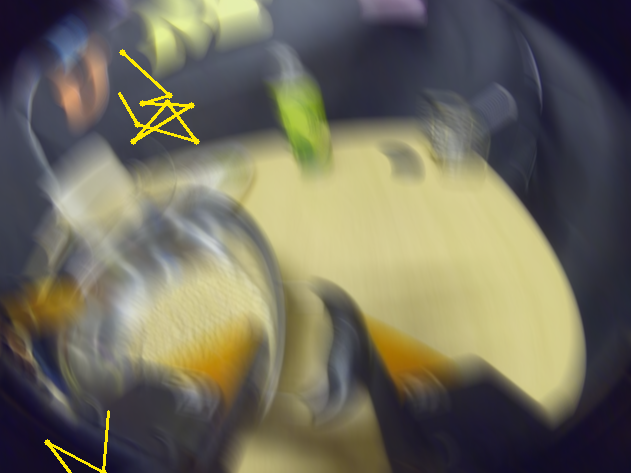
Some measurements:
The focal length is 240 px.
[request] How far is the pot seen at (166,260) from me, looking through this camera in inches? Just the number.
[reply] 9.2
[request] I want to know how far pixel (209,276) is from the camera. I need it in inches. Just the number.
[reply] 9.1
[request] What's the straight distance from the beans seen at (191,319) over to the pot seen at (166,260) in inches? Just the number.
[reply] 3.5
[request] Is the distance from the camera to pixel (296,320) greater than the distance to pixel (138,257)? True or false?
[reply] false
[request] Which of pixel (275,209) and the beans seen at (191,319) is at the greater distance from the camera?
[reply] pixel (275,209)
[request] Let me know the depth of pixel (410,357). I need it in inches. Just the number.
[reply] 3.7
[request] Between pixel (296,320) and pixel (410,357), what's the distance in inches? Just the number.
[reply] 4.5
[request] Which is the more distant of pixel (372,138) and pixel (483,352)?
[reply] pixel (372,138)
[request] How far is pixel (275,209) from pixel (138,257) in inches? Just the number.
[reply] 7.5
